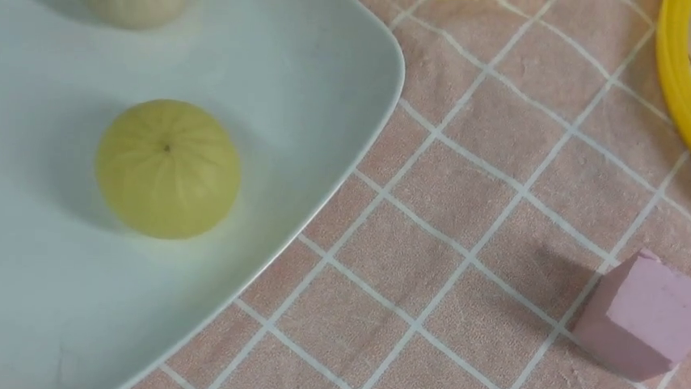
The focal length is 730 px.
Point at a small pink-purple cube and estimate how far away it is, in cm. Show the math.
Location: (644, 318)
Edges: (612, 367), (674, 271)
Span in pixels = √((674 - 612)² + (367 - 271)²) = 114 px
Real span ≈ 4.5 cm
Distance from the camera = focal length × real span / span in pixels = 730 × 4.5 / 114 = 28.8 cm
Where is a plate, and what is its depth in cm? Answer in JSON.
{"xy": [23, 306], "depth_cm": 29.9}
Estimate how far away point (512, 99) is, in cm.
34.4
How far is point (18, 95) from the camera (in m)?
0.326
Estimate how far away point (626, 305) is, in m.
0.282
